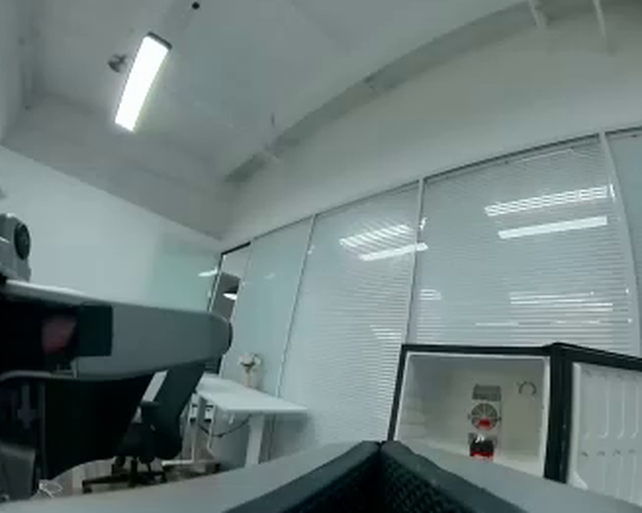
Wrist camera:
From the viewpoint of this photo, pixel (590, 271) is 37.1 inches away.
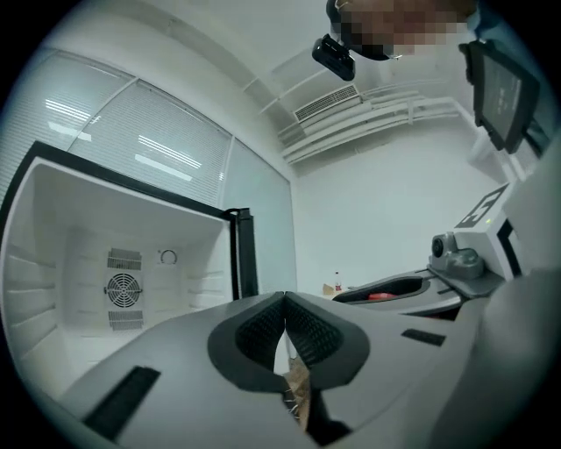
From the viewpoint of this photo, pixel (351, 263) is 60.0 inches away.
